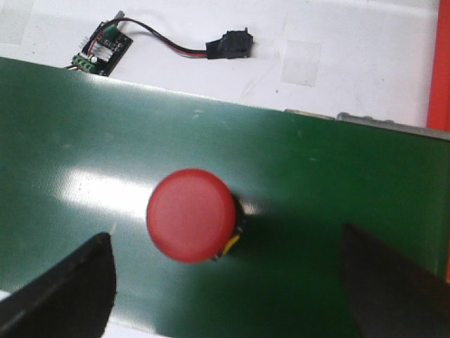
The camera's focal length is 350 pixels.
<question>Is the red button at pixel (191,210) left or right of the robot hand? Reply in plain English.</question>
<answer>Compared with the jaws, the red button at pixel (191,210) is off to the left.</answer>
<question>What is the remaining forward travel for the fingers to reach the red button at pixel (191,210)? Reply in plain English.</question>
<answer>In the gripper's forward direction, the gap from the tips to the red button at pixel (191,210) measures 17 millimetres.</answer>
